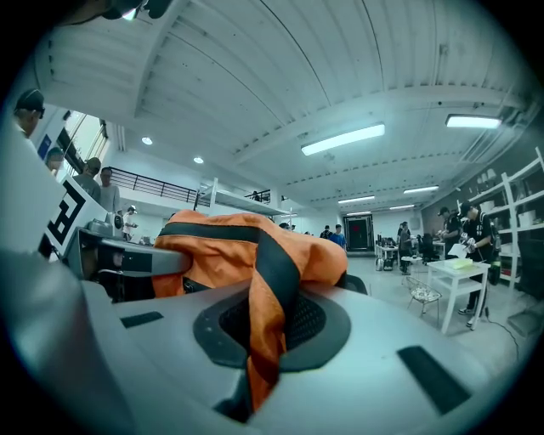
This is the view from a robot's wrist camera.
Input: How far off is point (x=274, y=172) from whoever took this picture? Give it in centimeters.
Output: 334.1 centimeters.
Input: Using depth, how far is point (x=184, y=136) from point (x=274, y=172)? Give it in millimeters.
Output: 2243 millimeters.
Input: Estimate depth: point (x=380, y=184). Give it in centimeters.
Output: 342.7 centimeters.
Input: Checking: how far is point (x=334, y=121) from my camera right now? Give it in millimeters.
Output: 1369 millimeters.
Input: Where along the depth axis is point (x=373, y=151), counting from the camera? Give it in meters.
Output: 2.103 meters.
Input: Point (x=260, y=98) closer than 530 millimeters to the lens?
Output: No.
